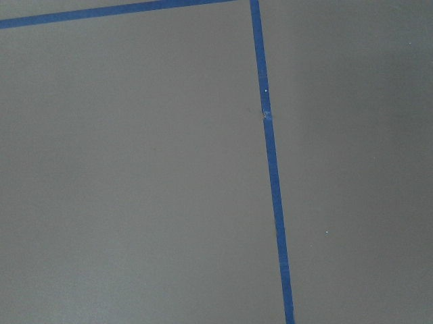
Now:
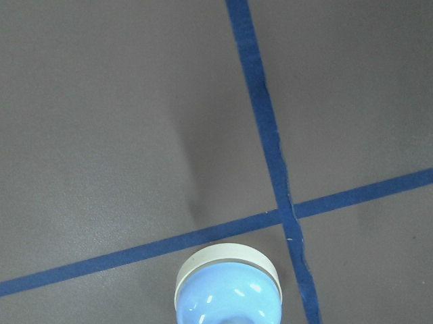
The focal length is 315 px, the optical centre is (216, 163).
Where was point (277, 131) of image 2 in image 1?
[292, 305]
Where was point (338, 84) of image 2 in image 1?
[322, 288]
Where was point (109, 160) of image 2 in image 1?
[209, 304]
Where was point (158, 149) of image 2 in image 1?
[234, 303]
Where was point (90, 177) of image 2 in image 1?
[197, 311]
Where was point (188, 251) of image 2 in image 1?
out of view
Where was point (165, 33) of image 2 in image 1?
[249, 253]
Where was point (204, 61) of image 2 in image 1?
[263, 267]
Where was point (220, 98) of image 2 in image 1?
[267, 284]
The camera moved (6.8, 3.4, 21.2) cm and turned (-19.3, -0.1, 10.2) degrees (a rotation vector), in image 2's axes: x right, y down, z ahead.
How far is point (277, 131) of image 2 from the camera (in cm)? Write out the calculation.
In image 1: (292, 305)
Lens distortion: small
Corrected for the turn = (292, 305) rotated by (19.3, 0.1, -10.2) degrees = (300, 177)
Shift in y = 177 − 131 = 46 px
Pixels from centre = 177 − 163 = 14 px
Depth = (focal length × move down − pixels from centre × move ahead) / shift = (315 × 3.4 − 14 × 21.2) / 46 = (1071 − 296.8) / 46 = 774.2 / 46 = 16.8 cm
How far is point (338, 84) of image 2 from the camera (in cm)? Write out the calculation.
In image 1: (322, 288)
Lens distortion: small
Corrected for the turn = (322, 288) rotated by (19.3, 0.1, -10.2) degrees = (326, 157)
Shift in y = 157 − 84 = 73 px
Pixels from centre = 157 − 163 = -6 px
Depth = (focal length × move down − pixels from centre × move ahead) / shift = (315 × 3.4 − (-6) × 21.2) / 73 = (1071 − (-127.2)) / 73 = 1198.2 / 73 = 16.4 cm
